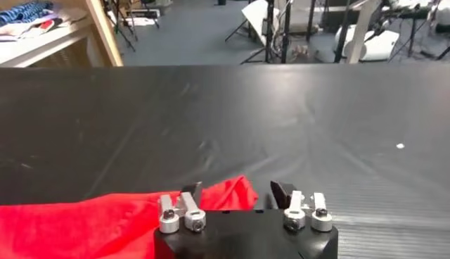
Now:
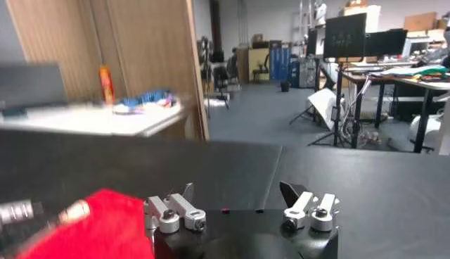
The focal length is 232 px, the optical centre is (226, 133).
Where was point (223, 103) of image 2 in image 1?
[153, 22]
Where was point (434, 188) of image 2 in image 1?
[306, 98]
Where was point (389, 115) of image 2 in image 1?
[320, 26]
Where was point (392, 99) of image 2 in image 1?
[324, 9]
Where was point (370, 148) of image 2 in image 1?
[300, 61]
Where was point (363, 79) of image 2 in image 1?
out of view
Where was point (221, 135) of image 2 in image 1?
[151, 60]
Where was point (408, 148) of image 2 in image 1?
[331, 59]
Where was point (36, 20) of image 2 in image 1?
out of view
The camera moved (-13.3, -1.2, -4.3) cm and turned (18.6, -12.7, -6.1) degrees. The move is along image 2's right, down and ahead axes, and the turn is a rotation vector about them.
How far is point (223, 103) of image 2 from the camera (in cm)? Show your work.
Match in image 1: (153, 22)
Lens distortion: small
With the camera's turn undone = (153, 22) rotated by (-18.6, 12.7, 6.1) degrees = (218, 104)
Shift in x = 218 - 223 = -5 px, too small to triangulate
Depth ≈ 479.6 cm
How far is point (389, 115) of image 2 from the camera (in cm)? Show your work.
Match in image 1: (320, 26)
Lens distortion: small
With the camera's turn undone = (320, 26) rotated by (-18.6, 12.7, 6.1) degrees = (383, 114)
Shift in x = 383 - 389 = -6 px, too small to triangulate
Depth ≈ 324.3 cm
